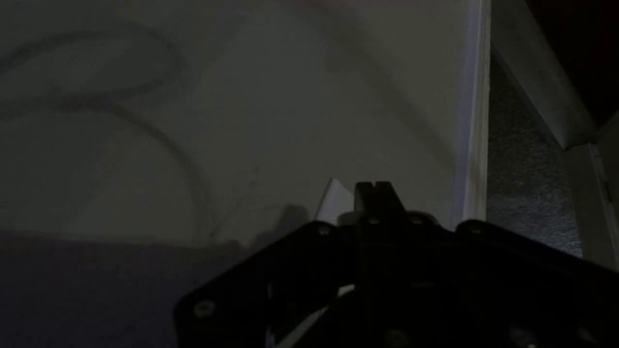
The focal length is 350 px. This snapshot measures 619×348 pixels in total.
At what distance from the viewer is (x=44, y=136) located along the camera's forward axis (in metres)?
0.153

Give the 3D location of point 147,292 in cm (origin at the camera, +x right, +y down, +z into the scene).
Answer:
(-7.5, 5.3, 16.2)

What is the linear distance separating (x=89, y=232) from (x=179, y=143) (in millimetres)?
62

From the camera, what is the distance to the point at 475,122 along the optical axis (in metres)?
0.479

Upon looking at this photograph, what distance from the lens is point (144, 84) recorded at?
189 millimetres

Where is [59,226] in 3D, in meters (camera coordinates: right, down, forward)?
(-0.105, 0.021, 0.149)

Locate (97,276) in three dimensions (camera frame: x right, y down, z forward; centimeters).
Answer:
(-9.1, 4.3, 15.2)

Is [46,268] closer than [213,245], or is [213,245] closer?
[46,268]

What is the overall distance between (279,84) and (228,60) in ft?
0.134

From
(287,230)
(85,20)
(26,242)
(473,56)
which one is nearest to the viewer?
(26,242)

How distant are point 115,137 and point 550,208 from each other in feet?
8.401

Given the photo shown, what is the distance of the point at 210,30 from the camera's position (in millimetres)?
230

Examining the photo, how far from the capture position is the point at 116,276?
0.156 metres

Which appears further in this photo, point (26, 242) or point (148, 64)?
point (148, 64)

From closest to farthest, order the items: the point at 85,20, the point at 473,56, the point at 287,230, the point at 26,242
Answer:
the point at 26,242 < the point at 85,20 < the point at 287,230 < the point at 473,56

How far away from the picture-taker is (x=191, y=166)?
0.193 m

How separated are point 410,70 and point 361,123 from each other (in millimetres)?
132

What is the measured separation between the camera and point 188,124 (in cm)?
20.0

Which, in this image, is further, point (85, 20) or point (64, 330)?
point (85, 20)

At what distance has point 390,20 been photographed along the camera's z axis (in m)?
0.399

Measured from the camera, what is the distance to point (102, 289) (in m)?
0.151

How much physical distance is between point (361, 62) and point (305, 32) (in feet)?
0.229

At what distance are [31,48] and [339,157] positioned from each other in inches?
7.66
